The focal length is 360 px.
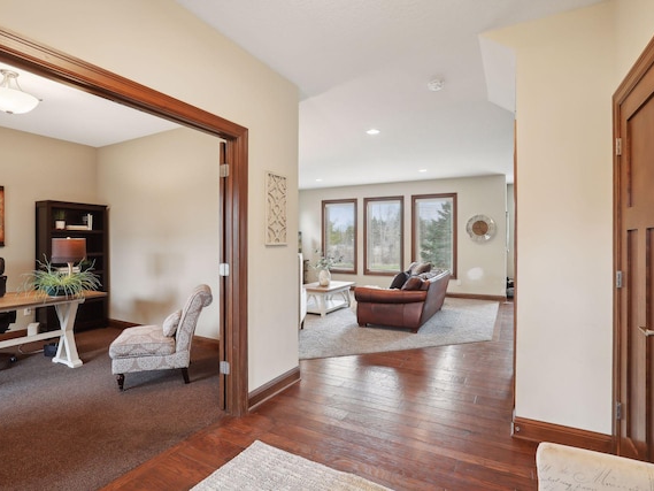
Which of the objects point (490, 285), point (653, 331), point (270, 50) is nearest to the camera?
point (653, 331)

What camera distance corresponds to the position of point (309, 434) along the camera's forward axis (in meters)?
2.39

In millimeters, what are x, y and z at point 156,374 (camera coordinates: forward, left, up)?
(3509, 1669, -1263)

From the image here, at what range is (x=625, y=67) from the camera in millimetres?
1922

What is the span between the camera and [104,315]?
5.33 metres

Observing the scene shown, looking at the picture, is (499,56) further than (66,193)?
No

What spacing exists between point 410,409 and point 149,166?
4.35m

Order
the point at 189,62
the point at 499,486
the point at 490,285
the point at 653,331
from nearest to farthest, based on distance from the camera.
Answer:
the point at 653,331, the point at 499,486, the point at 189,62, the point at 490,285

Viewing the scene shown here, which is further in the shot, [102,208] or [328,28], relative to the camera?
[102,208]

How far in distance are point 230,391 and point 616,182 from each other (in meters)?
2.83

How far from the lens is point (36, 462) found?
207cm

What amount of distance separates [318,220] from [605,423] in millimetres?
8182

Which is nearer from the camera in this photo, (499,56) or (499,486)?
(499,486)

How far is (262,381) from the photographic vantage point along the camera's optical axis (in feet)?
9.45

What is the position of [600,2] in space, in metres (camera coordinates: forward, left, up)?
(2.12, -1.61, 1.43)

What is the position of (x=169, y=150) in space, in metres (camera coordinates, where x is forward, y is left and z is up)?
(4.63, 2.04, 1.23)

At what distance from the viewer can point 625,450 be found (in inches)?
75.7

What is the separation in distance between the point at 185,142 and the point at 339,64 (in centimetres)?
246

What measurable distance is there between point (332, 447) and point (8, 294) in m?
3.60

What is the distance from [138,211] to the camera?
4991mm

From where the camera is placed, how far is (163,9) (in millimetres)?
2070

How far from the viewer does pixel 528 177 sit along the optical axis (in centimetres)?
231

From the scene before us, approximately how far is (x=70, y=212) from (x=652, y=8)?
6281 mm
